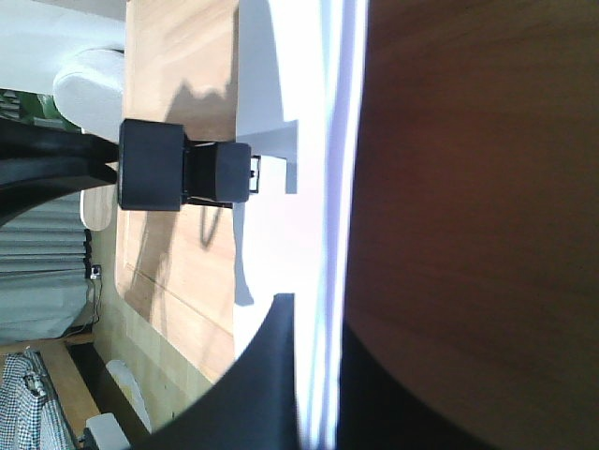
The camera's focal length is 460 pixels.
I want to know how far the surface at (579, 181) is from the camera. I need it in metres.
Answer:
Around 0.119 m
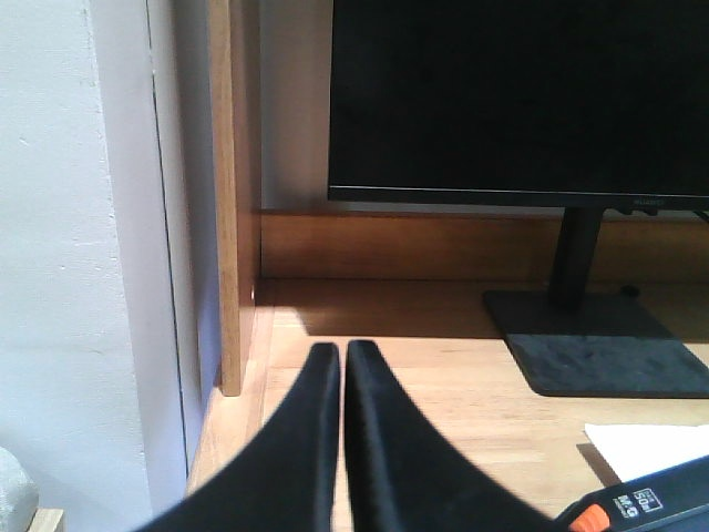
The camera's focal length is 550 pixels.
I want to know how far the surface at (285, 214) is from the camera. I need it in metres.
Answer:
Around 0.640 m
